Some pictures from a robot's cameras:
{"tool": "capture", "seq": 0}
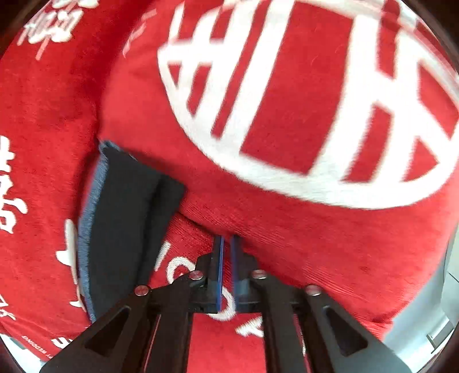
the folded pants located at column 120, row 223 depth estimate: 15 cm.
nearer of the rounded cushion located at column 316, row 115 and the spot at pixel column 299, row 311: The spot at pixel column 299, row 311.
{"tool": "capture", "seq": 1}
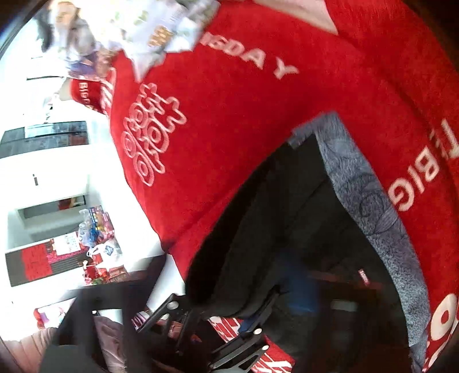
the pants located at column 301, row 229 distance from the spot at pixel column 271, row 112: 14 cm.
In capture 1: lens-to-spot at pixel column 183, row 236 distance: 30 cm.
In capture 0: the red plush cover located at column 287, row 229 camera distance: 10 cm.
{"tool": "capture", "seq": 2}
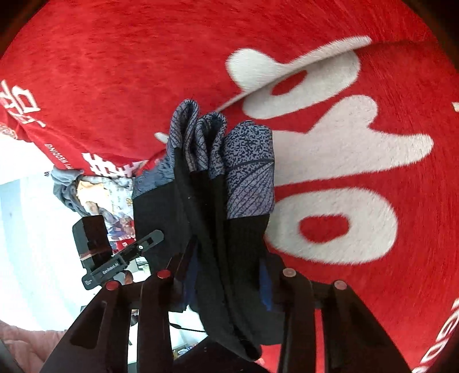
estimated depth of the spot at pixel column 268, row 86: 16 cm.
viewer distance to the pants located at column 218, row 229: 11 cm.
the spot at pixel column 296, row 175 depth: 15 cm.
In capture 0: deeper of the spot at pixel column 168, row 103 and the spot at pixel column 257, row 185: The spot at pixel column 168, row 103.
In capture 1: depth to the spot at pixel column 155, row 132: 30 cm.
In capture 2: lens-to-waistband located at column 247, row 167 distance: 11 cm.
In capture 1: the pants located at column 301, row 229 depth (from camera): 16 cm.
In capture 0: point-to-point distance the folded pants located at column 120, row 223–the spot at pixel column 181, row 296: 12 cm.
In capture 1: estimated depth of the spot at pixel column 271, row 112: 19 cm.
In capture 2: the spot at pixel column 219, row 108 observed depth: 18 cm.
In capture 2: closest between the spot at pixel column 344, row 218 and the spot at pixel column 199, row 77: The spot at pixel column 344, row 218.
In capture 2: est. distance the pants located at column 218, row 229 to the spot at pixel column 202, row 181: 3 cm.
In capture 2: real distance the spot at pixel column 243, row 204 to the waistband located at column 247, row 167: 2 cm.
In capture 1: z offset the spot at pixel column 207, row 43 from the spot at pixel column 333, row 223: 6 cm.
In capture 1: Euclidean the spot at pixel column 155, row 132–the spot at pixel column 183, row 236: 20 cm.
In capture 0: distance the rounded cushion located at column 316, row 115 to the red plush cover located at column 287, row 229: 7 cm.
